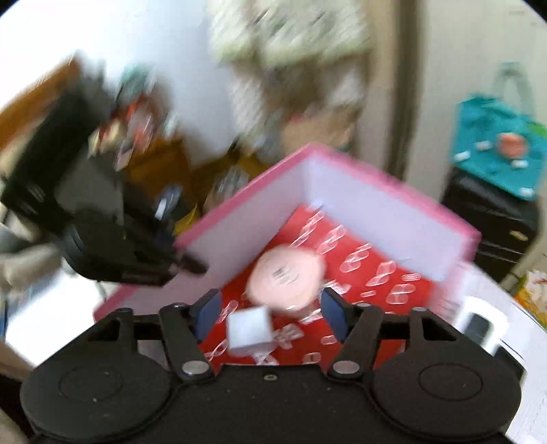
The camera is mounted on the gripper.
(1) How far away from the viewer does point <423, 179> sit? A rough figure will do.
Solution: Approx. 90 cm
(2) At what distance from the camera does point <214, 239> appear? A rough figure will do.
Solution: Approx. 27 cm
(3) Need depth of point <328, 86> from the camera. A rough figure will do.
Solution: Approx. 98 cm
